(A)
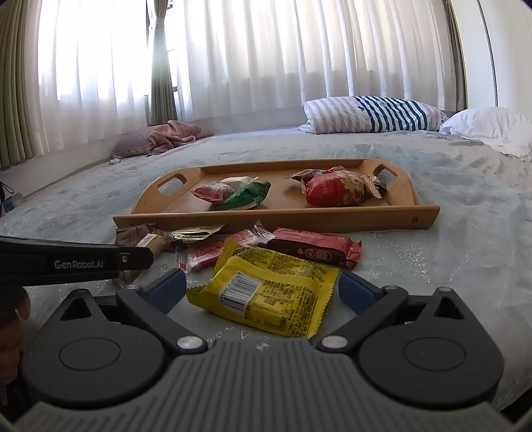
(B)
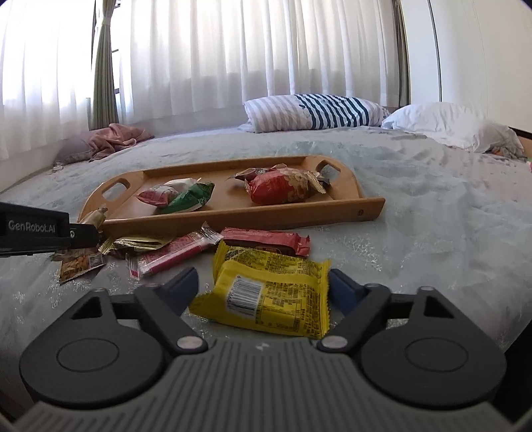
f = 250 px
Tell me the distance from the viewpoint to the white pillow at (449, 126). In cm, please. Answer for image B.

Approx. 88.2 centimetres.

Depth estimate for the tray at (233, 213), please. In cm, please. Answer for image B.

Approx. 23.5 centimetres.

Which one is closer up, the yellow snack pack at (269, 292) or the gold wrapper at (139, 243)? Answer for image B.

The yellow snack pack.

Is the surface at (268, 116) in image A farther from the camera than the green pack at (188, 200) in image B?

Yes.

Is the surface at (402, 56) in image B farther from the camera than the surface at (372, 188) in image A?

Yes.

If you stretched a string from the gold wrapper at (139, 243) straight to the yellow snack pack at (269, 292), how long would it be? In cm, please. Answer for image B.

Approx. 14.5 centimetres.

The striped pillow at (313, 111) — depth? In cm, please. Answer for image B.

Approx. 128.3 centimetres.

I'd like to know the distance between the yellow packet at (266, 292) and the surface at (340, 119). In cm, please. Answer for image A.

Approx. 122.2 centimetres.

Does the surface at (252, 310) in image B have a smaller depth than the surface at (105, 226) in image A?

Yes.

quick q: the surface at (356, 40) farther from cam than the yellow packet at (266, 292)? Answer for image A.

Yes.

